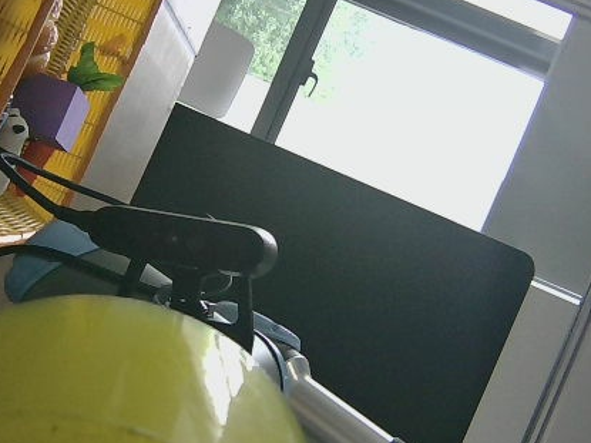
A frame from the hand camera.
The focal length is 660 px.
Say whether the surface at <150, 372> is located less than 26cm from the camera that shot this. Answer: yep
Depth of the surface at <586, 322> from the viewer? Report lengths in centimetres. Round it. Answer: Approximately 136cm.
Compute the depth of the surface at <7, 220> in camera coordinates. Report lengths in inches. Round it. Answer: 27in.
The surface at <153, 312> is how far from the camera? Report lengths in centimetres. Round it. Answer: 20cm or so.
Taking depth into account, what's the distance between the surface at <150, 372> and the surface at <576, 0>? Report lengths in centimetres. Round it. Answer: Around 140cm, point to point.
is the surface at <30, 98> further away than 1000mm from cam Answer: nope
